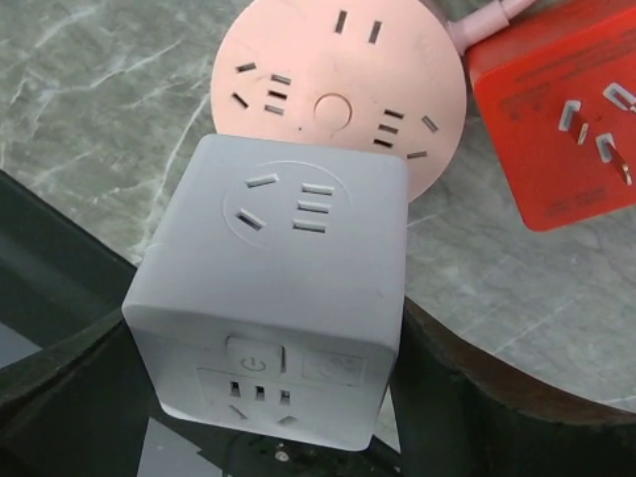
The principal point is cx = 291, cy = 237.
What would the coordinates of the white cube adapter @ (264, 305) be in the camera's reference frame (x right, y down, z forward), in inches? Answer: (-0.2, 0.5, 4.2)
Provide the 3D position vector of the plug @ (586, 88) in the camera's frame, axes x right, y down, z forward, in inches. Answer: (3.4, -1.7, 5.9)
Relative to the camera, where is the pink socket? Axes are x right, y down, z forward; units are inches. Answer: (0.7, -2.6, 7.5)
